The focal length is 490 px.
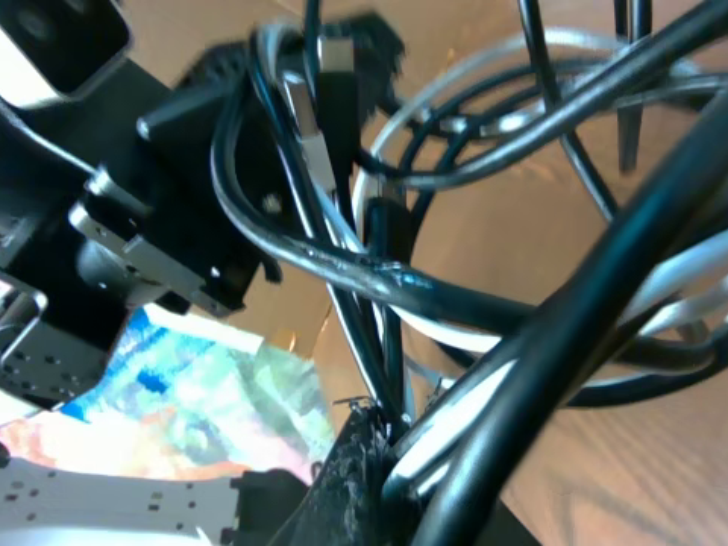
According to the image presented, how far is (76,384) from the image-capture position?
26.7 centimetres

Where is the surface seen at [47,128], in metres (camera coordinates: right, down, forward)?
(-0.104, -0.048, 0.168)

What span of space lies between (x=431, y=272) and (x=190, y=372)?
589 millimetres

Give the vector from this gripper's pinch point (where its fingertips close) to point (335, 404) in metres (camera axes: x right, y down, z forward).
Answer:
(-0.049, 0.177, 0.704)

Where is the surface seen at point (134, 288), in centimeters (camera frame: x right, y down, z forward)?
(-11.0, 0.8, 24.2)

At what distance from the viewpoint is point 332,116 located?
0.147m

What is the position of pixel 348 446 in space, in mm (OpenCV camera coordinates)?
(-2, 26, 75)

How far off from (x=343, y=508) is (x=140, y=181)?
135 millimetres

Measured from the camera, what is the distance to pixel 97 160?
0.563 ft

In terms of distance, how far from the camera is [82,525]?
1.295ft

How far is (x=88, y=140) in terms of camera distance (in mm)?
170

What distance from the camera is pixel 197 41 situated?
0.835m

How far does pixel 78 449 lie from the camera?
99.3 cm

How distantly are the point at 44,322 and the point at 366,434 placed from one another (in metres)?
0.221

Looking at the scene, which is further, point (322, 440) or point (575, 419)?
point (322, 440)

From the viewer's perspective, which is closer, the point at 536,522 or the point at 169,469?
the point at 536,522

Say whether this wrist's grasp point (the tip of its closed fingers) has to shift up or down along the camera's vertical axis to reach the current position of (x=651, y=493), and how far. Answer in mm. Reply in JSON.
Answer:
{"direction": "down", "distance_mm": 95}

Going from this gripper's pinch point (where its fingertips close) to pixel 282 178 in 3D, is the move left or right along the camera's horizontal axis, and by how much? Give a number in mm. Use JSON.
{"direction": "left", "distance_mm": 33}

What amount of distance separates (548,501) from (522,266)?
0.218m

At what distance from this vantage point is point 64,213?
225 millimetres

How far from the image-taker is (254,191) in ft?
0.565

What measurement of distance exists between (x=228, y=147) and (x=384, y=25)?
0.060m

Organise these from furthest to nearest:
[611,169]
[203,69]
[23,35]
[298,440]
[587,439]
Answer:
[298,440] > [611,169] > [587,439] > [203,69] > [23,35]

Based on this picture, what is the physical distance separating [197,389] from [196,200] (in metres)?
0.919

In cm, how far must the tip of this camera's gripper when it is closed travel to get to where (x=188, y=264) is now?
10.7

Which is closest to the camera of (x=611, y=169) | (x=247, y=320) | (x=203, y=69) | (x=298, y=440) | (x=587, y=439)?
(x=203, y=69)
